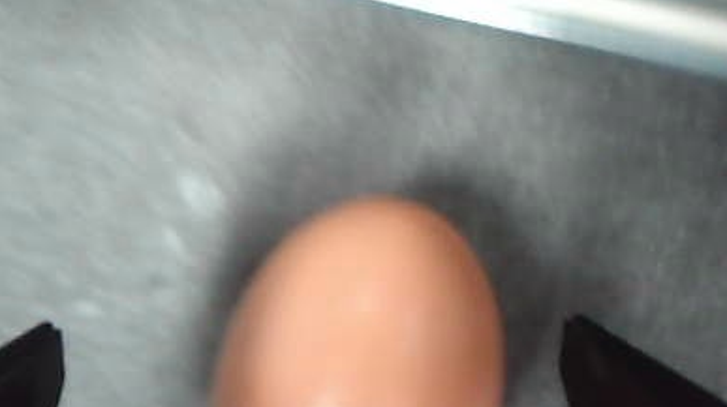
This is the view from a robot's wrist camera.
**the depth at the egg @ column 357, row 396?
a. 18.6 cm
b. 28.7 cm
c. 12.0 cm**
c

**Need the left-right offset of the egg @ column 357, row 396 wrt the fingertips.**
0.6 cm right.

